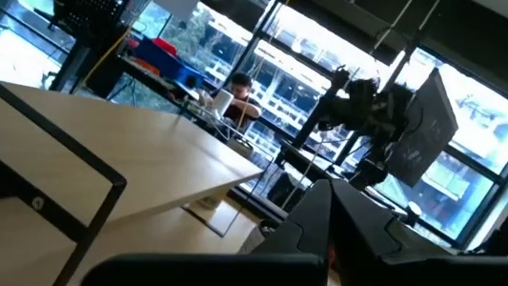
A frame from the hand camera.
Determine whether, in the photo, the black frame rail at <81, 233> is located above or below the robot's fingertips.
below
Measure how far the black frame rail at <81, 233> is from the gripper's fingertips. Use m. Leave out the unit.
0.154
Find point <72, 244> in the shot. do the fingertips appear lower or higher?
higher
